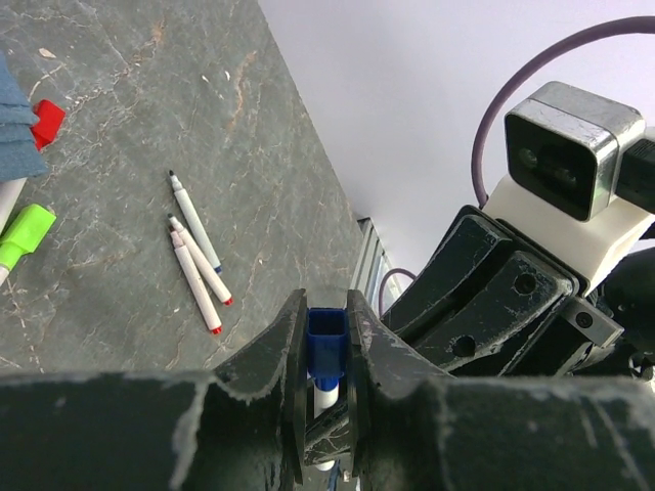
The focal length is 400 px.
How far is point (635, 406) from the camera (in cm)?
3.3
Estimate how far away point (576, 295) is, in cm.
15.4
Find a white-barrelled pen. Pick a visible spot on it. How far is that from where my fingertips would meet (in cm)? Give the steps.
Where the fingertips would meet: at (327, 296), depth ≈ 14.9 cm
White-barrelled pen: at (203, 301), depth ≈ 29.7 cm
Forward = object depth − fingertip depth = 29.7 − 14.9 = 14.8 cm
Right of the fingertips ≈ -9.5 cm
Down from the fingertips ≈ 2.3 cm
Straight-line distance = √(forward² + right² + down²) = √(14.8² + (-9.5)² + 2.3²) = 17.7 cm
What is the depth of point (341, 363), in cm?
12.6
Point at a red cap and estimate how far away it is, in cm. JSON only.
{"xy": [51, 115], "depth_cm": 21.7}
